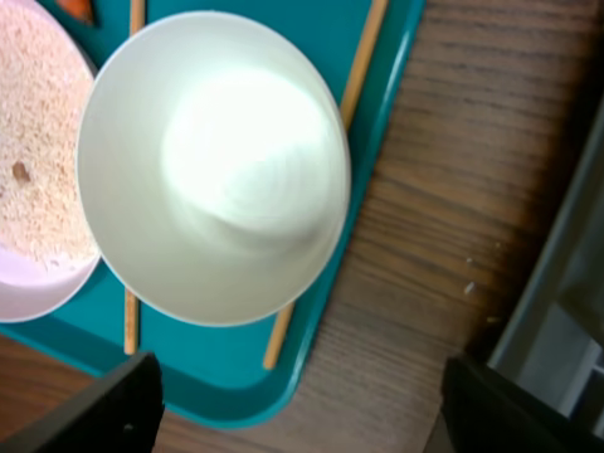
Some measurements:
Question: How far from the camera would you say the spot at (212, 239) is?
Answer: Close to 0.206 meters.

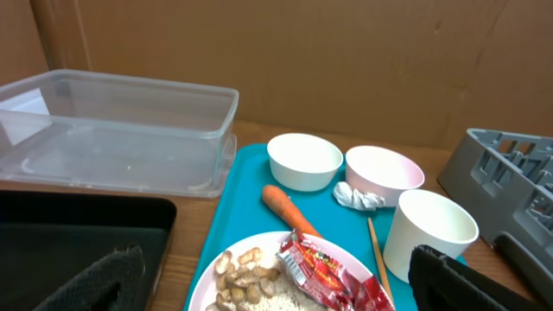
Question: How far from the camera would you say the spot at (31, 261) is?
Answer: Close to 0.279 meters.

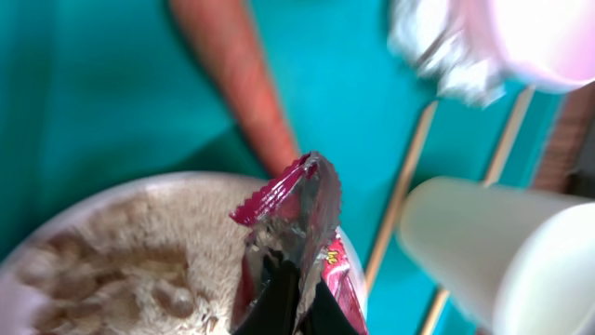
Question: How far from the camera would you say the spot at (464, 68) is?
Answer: Close to 0.154 meters.

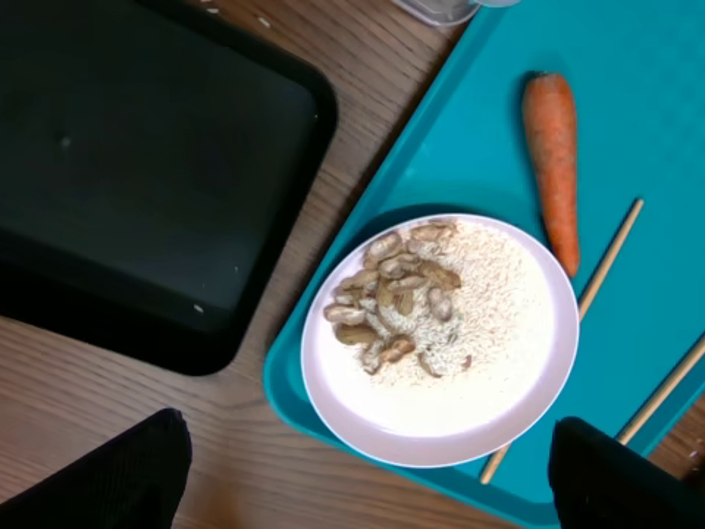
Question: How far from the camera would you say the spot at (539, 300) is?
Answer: Close to 0.319 meters.

